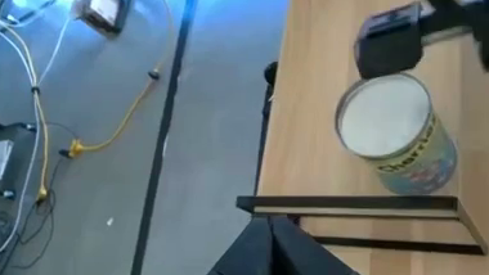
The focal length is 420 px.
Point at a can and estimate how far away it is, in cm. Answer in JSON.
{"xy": [393, 133], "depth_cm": 28.3}
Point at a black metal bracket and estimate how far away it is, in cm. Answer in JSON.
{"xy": [412, 208], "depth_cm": 32.5}
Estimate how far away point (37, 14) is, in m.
3.86
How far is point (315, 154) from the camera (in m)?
0.43
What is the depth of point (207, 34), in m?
2.26
